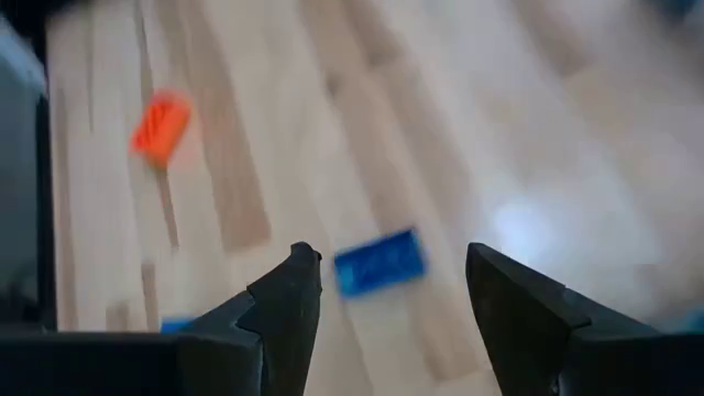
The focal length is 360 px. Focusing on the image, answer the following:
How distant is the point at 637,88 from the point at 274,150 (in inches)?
11.76

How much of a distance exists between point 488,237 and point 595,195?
0.263 ft

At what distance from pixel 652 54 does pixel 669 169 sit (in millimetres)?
94

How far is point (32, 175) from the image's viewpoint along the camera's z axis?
1.308ft

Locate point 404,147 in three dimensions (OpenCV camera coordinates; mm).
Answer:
(39, -45, 302)

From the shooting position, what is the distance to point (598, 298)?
236mm

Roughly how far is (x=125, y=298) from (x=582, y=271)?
0.382 m

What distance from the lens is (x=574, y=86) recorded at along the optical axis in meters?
0.280

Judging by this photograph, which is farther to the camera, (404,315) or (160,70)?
(160,70)

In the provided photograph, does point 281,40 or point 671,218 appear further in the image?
point 281,40

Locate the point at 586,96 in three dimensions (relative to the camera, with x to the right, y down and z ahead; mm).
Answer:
(177, -81, 275)

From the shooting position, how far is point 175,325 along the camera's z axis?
282mm

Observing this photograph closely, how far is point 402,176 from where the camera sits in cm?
29.5

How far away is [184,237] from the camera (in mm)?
332

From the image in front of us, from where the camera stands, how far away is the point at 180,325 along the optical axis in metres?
0.283

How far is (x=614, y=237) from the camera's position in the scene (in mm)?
244

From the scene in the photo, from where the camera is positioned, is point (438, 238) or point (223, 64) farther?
point (223, 64)

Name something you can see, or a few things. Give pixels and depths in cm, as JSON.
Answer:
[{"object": "small blue studded brick", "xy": [378, 264], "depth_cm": 26.0}]
